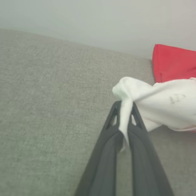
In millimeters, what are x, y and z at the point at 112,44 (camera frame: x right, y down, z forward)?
(43, -161, 464)

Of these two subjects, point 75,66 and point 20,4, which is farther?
point 20,4

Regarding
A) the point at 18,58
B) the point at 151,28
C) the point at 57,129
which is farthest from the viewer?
the point at 151,28

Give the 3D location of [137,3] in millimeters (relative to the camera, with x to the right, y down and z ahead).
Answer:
(98, -245, 377)

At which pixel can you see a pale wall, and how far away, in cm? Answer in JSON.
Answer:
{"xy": [117, 14], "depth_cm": 40.3}

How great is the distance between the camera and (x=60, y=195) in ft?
0.41

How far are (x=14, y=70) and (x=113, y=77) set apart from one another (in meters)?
0.13

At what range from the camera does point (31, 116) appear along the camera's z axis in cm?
17.2

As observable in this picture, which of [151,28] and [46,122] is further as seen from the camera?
[151,28]

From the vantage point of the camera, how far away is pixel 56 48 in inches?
11.12

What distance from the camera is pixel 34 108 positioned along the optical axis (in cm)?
18.0

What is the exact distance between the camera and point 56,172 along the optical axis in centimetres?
13.6

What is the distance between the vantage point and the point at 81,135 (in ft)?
0.53

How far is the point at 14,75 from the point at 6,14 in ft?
1.10

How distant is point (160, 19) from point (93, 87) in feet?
1.05

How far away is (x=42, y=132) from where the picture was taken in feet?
0.53

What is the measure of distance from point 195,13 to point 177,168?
416mm

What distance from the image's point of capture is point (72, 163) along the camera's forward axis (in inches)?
5.60
